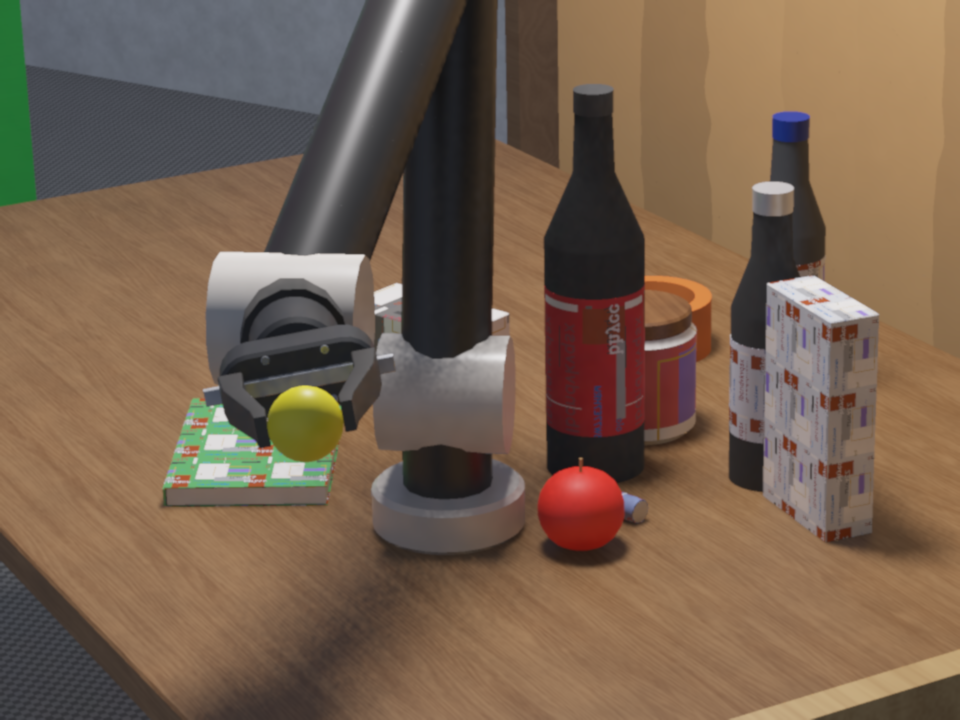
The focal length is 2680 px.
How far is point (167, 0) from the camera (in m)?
5.539
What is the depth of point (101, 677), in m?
3.140
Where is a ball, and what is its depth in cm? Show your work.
Pixel: (305, 424)
Edges: (267, 424), (342, 424)
Apparent size = 342 - 267 = 75 px
Actual size ~ 3.9 cm
Depth = focal length * actual size / apparent size = 2680 * 3.9 / 75 = 139.4 cm
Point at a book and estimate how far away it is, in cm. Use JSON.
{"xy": [239, 468], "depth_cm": 204.5}
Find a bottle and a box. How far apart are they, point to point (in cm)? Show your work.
Bottle: pixel (594, 307), depth ~ 199.0 cm
Box: pixel (820, 407), depth ~ 190.9 cm
Offset across the image ~ 17.4 cm
Depth offset = 199.0 - 190.9 = 8.1 cm
Straight-line distance = sqrt(offset across the image**2 + depth offset**2) = sqrt(17.4**2 + 8.1**2) = 19.2 cm
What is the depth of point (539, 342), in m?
2.334
